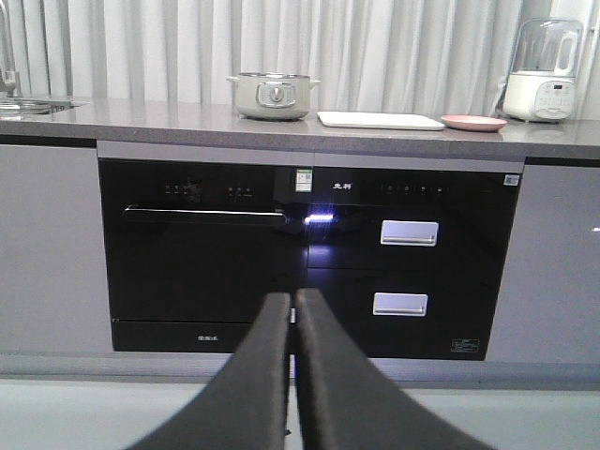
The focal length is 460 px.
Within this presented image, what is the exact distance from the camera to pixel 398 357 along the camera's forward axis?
4.754 ft

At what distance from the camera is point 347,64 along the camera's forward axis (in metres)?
1.814

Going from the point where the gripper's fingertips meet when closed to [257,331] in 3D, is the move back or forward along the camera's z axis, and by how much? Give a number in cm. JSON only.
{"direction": "back", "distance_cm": 2.4}

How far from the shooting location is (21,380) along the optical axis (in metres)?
1.470

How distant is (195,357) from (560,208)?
1151 millimetres

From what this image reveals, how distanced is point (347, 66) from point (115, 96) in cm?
90.9

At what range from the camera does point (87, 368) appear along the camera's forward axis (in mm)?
1486

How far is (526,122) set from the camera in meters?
1.705

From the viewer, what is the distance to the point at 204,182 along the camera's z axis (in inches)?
48.12

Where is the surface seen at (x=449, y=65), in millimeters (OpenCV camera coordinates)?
(619, -547, 1812)

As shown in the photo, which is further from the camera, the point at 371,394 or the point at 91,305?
the point at 91,305

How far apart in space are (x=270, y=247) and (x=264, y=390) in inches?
48.82

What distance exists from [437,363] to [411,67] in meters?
1.077

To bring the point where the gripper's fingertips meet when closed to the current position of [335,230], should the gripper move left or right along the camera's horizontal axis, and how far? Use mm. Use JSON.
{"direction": "right", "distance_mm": 128}

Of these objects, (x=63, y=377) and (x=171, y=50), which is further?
(x=171, y=50)

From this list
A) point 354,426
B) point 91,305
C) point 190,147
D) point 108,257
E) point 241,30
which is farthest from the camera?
point 241,30

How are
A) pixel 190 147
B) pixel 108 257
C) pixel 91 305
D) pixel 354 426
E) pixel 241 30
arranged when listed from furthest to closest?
pixel 241 30 → pixel 91 305 → pixel 108 257 → pixel 190 147 → pixel 354 426

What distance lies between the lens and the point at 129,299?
1.345 m

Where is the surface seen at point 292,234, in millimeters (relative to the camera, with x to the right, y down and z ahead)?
(8, 80, 1295)

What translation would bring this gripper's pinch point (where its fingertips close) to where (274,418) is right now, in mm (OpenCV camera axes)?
(-2, -1, -56)

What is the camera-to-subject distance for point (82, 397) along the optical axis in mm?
1412

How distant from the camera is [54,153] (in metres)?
1.246

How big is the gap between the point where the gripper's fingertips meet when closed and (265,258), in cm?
120.4

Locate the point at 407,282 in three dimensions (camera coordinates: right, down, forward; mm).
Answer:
(345, 223, 1364)

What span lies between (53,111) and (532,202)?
143.2cm

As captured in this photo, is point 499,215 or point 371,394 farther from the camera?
point 499,215

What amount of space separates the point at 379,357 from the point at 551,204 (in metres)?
0.674
